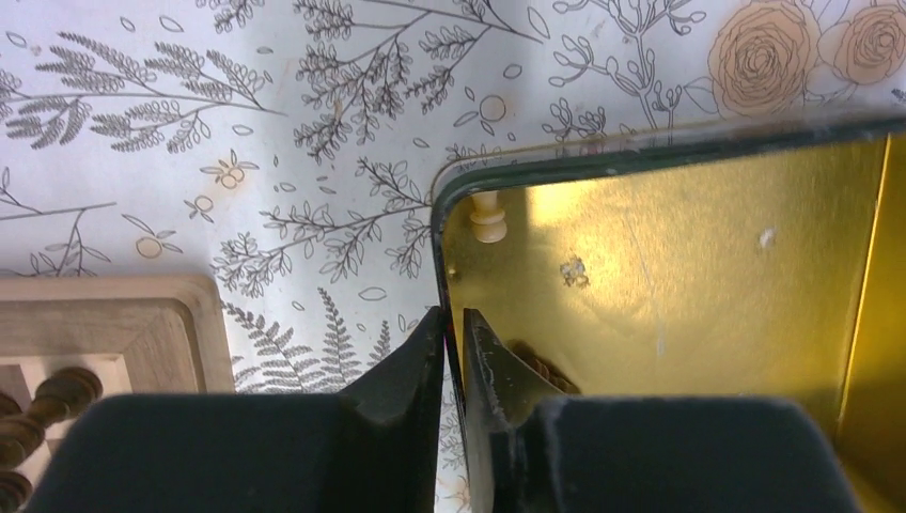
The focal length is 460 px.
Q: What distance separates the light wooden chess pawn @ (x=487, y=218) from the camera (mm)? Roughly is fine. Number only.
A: 163
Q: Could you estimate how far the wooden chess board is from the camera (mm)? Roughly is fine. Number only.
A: 152
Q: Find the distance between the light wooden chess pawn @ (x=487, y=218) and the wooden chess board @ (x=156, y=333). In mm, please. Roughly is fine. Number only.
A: 118
